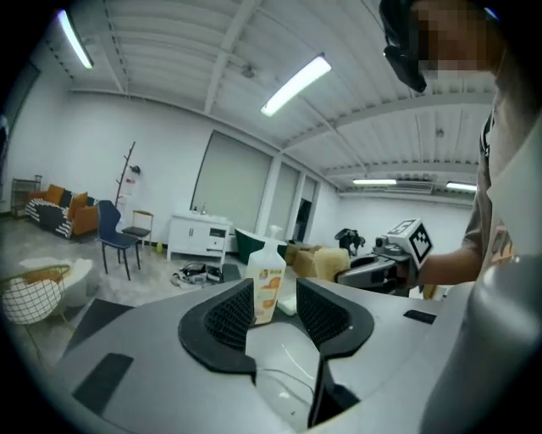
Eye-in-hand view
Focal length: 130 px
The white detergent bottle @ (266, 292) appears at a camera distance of 0.33 metres.
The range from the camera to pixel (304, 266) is 2.76 metres.
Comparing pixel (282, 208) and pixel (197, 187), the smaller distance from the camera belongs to pixel (197, 187).
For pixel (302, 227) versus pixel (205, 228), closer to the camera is pixel (205, 228).
